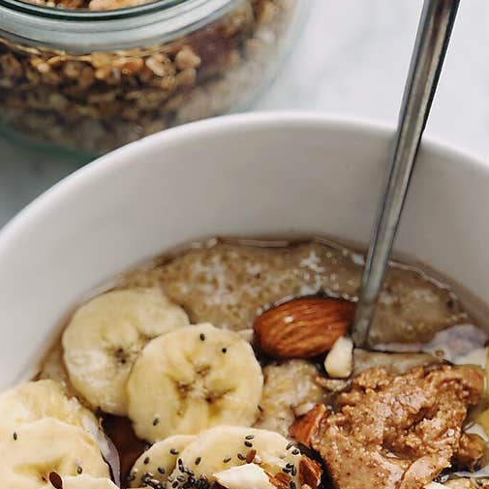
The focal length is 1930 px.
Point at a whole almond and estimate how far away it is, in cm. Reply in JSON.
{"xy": [302, 326], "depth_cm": 43.9}
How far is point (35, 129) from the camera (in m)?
0.455
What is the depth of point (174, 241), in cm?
45.0
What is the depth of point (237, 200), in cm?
44.2
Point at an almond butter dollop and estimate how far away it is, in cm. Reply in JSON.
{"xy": [395, 434], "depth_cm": 42.6}
